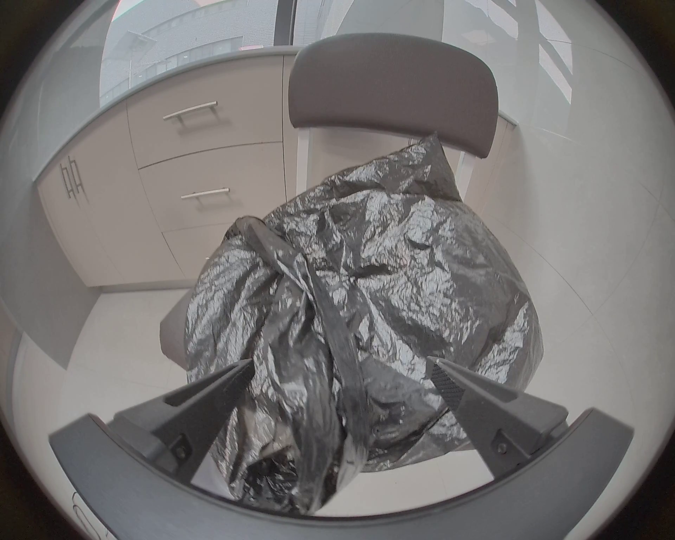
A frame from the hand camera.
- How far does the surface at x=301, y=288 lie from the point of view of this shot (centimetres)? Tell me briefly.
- 15 cm, roughly.
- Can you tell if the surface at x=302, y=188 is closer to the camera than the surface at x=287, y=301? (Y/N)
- N
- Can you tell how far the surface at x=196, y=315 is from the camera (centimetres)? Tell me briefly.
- 13 cm, roughly.
